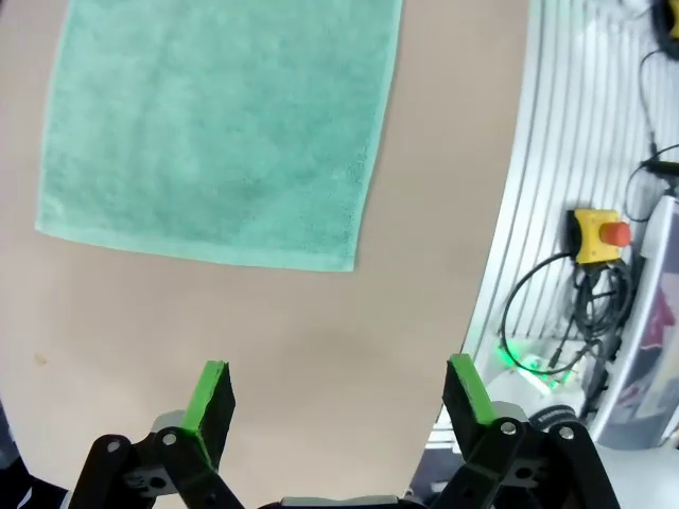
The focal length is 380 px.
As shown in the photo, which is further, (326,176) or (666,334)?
(666,334)

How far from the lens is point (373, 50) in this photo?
0.315 m

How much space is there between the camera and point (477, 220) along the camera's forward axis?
371 mm

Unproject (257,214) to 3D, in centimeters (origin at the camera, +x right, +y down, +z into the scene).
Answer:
(-7.3, -4.3, 34.7)

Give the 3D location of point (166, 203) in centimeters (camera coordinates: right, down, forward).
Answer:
(-16.0, -5.5, 33.4)

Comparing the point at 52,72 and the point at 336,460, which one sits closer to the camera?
the point at 52,72

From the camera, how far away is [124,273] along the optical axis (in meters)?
0.348

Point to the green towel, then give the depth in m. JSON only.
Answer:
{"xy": [213, 127], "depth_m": 0.320}

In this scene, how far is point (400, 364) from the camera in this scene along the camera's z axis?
0.407m

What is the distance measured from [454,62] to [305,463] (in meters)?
0.484

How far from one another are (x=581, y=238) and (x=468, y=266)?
0.858ft

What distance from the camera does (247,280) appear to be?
363 millimetres

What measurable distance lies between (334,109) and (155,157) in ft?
0.560

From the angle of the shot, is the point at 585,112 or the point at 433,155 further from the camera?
the point at 585,112

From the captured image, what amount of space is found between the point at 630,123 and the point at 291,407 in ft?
2.296

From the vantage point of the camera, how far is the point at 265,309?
0.374 metres

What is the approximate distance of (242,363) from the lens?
388 millimetres

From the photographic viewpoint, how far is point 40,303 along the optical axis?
344 mm
